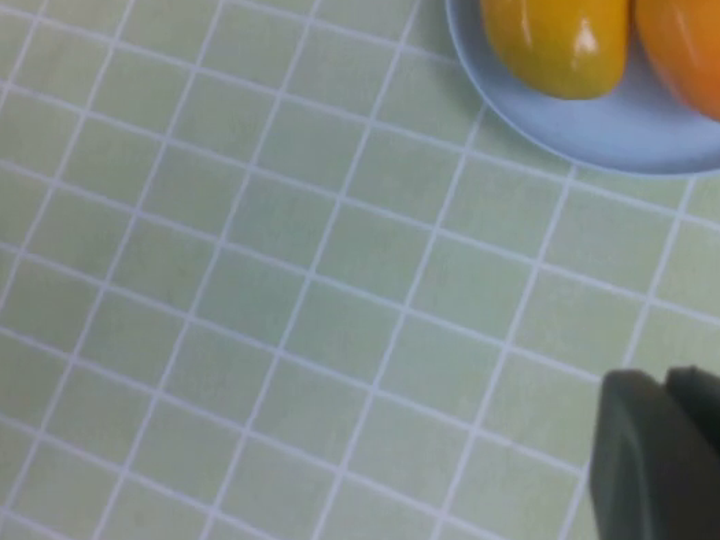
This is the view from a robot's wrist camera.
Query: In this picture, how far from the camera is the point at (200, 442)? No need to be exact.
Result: 40 cm
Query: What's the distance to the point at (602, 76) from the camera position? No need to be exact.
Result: 35 cm
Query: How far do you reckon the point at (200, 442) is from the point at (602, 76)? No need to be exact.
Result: 25 cm
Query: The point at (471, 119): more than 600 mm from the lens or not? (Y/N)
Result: N
